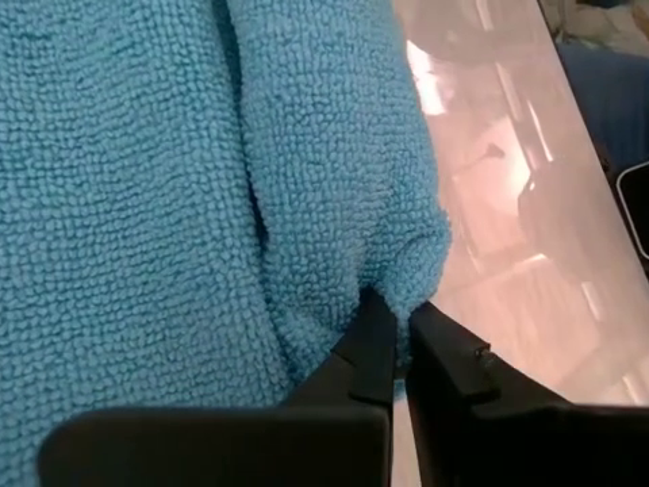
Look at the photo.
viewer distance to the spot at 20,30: 10.6 cm.
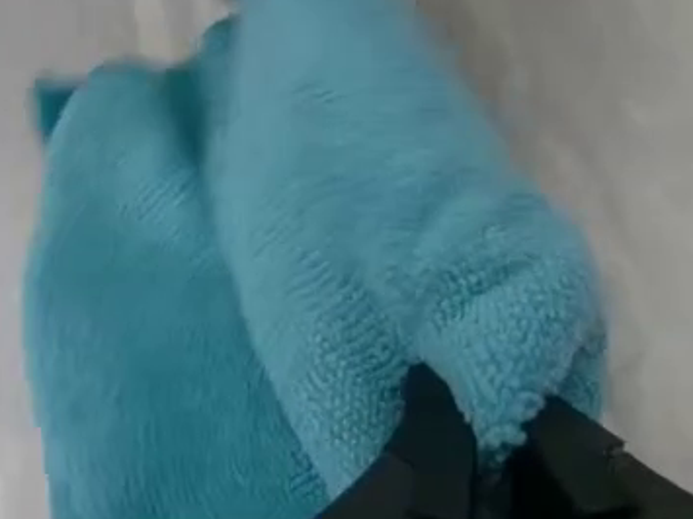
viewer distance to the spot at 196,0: 19.8 cm.
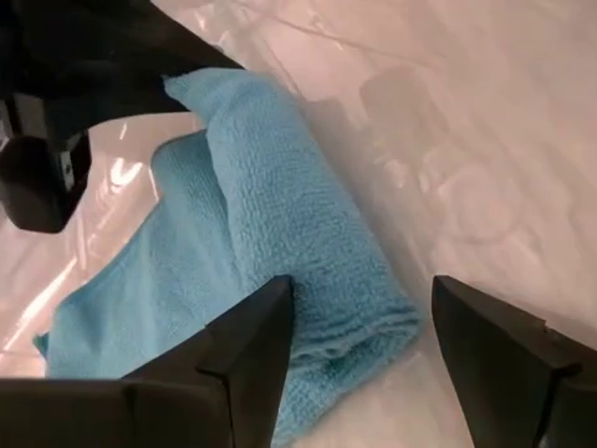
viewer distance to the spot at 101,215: 32.2 cm.
